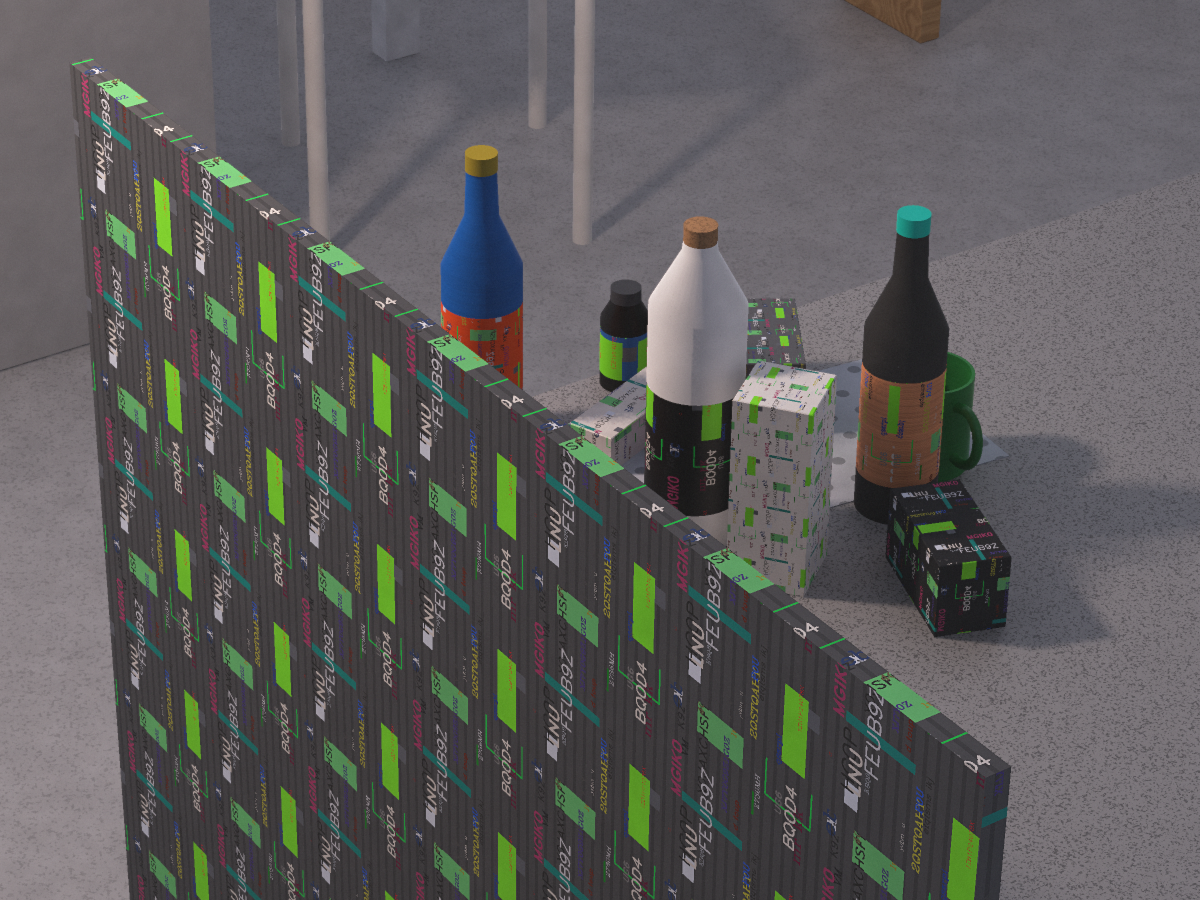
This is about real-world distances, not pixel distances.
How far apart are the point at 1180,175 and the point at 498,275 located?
2324mm

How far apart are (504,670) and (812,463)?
1.753 ft

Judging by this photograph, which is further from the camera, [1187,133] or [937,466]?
[1187,133]

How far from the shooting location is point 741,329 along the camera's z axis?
3.08m

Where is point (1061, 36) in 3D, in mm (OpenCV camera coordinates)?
(748, -671, 5733)

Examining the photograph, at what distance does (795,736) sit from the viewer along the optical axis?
2.29 meters

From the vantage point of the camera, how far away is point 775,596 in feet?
7.50

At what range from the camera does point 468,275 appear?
10.551 feet

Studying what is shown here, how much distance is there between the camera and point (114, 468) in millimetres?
3128

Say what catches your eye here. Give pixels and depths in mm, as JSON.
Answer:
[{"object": "bottle", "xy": [694, 378], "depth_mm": 3081}]

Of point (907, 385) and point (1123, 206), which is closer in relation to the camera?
point (907, 385)

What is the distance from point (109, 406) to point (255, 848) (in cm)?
40.9

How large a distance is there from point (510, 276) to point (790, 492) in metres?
0.35

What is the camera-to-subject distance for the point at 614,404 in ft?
10.90

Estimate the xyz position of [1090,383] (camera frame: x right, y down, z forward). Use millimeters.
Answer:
(478, -65, 3446)

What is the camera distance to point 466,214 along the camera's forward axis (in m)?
3.21

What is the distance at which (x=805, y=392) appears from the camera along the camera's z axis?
3055 millimetres
